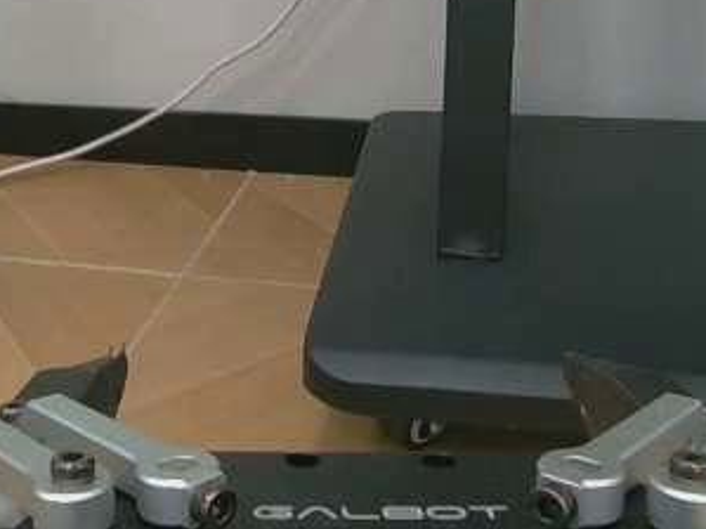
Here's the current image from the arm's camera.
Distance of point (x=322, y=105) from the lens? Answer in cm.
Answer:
About 92 cm.
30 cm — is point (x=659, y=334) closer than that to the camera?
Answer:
No.
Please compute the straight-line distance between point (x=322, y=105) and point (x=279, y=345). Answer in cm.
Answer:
About 34 cm.
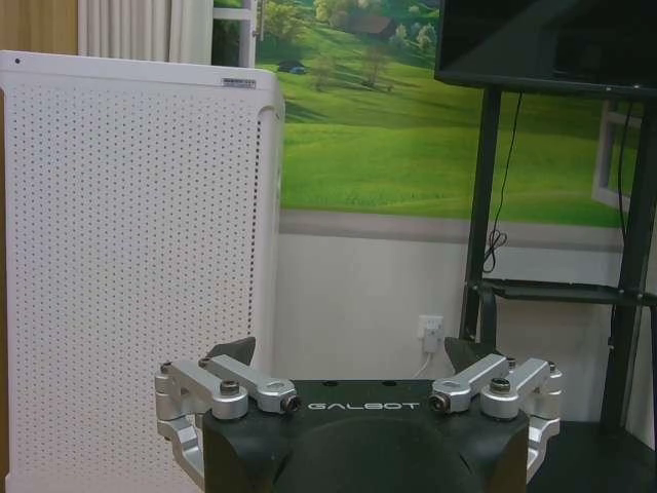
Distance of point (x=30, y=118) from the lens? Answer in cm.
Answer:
About 83 cm.
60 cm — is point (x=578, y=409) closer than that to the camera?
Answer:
No.
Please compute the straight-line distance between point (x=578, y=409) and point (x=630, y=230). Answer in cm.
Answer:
About 67 cm.
